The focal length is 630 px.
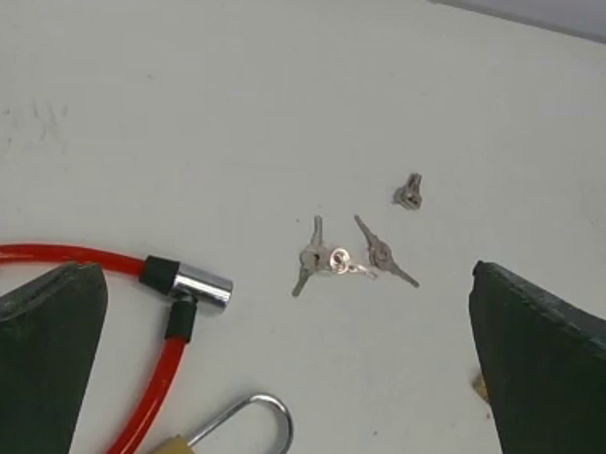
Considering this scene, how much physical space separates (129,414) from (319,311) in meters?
0.157

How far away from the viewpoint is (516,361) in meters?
0.120

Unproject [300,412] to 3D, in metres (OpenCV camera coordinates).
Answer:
(-0.002, 0.125, 0.432)

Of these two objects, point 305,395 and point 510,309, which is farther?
point 305,395

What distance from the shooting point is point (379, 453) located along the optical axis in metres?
0.444

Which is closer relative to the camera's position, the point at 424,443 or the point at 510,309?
the point at 510,309

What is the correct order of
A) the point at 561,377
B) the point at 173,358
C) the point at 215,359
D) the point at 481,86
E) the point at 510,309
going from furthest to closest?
the point at 481,86 > the point at 215,359 > the point at 173,358 > the point at 510,309 > the point at 561,377

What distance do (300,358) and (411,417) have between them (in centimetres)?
9.5

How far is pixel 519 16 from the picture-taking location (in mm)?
826

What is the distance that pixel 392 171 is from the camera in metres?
0.575

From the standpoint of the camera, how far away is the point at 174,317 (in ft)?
1.334

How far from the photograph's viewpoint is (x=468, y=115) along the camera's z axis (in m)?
0.661

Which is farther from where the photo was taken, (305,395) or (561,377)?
(305,395)

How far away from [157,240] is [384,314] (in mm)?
185

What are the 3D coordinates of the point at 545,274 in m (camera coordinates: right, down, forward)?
(0.226, 0.044, 0.598)

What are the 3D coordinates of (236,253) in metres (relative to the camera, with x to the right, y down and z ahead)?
(-0.050, 0.019, 0.467)

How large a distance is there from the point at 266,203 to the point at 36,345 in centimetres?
38.9

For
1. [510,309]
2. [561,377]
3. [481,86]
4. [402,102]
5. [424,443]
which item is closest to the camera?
[561,377]

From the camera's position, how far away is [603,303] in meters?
0.614

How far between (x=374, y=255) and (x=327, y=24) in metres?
0.257

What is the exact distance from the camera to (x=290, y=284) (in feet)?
1.558

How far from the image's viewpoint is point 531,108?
71.4 cm

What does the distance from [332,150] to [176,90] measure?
0.472 ft
